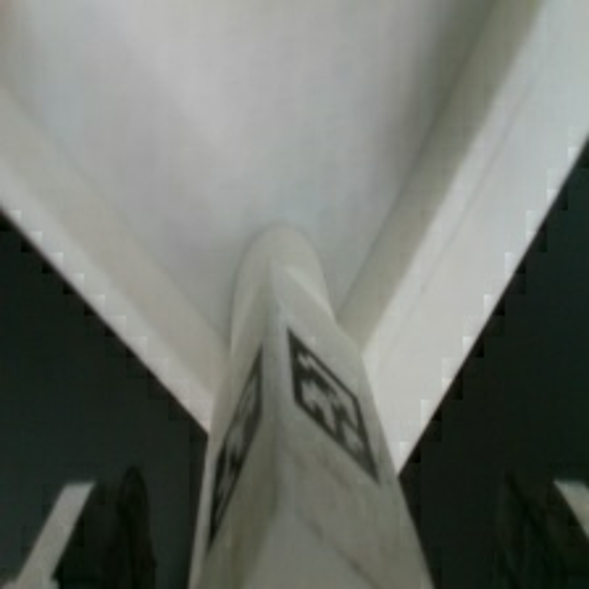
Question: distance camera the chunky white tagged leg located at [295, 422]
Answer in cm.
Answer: about 7.2 cm

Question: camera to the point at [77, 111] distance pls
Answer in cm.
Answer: about 13.0 cm

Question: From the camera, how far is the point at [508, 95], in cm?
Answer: about 11.6 cm

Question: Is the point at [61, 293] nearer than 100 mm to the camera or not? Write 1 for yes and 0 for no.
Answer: 0

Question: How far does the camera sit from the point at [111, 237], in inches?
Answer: about 5.0 in

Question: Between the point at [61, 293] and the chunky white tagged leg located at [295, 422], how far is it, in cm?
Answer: about 10.8 cm

